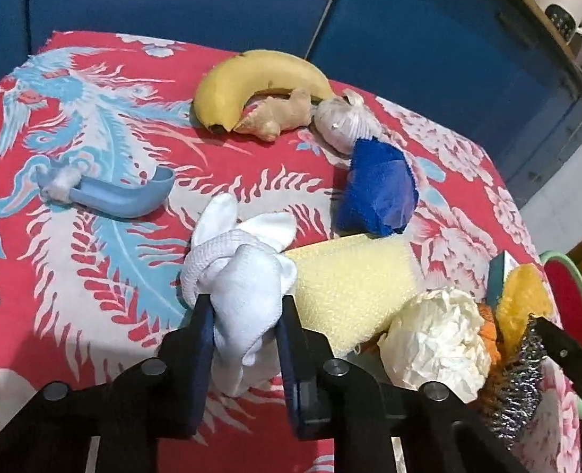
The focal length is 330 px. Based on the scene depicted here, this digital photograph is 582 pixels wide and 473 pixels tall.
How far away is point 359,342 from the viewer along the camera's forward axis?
15.0 centimetres

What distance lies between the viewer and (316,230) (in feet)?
0.643

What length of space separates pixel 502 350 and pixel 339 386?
17.0 cm

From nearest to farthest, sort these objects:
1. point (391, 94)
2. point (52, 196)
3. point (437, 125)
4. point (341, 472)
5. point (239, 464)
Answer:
point (341, 472) → point (239, 464) → point (52, 196) → point (437, 125) → point (391, 94)

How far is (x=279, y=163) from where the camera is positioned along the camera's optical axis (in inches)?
8.61

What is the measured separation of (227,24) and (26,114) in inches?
10.81

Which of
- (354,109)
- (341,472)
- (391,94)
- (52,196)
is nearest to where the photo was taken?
(341,472)

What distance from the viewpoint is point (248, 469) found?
0.110 m

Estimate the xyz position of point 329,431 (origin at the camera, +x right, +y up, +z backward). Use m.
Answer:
(0.011, -0.047, -0.069)

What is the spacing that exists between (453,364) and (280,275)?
3.18 inches

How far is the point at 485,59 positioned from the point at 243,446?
671 millimetres

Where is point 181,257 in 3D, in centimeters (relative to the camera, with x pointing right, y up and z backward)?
(-5.3, -1.1, -15.2)

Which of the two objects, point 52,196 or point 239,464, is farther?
point 52,196

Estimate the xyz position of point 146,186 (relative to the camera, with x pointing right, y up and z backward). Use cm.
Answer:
(-6.8, 2.4, -14.2)

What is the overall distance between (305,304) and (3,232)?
15.4cm

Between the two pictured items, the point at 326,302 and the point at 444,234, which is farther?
the point at 444,234

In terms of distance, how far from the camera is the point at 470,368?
12.9 cm

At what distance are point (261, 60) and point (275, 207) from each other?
0.128m

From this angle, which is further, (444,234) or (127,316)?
(444,234)

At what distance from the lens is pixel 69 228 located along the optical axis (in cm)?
13.5

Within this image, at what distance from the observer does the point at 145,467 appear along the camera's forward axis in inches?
1.80

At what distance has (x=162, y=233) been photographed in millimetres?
155

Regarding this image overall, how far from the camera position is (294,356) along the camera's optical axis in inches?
3.43
